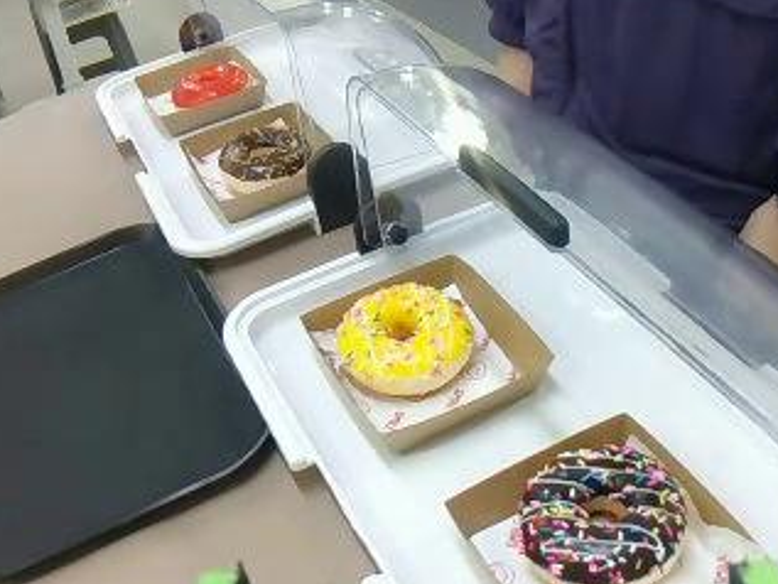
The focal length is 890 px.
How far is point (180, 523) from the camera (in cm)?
53.9
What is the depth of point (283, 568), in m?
0.508
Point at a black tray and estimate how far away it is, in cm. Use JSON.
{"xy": [87, 403], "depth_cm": 63.2}
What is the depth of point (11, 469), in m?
0.589
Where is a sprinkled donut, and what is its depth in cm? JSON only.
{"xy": [604, 514], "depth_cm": 45.7}
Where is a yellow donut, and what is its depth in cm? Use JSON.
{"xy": [408, 334], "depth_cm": 59.5}
